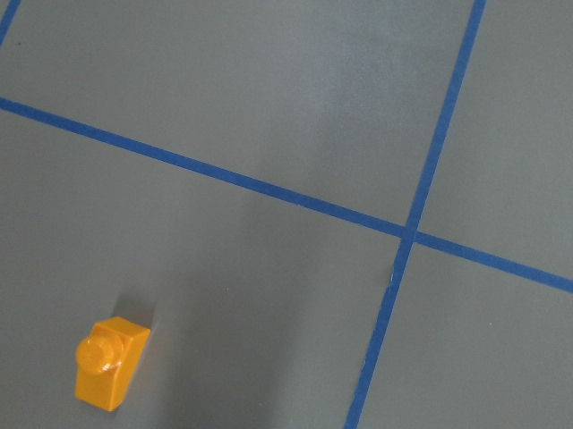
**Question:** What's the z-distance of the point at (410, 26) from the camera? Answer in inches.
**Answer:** 14.2 inches.

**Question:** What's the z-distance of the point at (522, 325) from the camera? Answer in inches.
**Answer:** 13.0 inches.

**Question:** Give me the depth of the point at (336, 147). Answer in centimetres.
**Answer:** 35.2 centimetres.

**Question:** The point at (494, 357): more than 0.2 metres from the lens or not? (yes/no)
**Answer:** Yes.

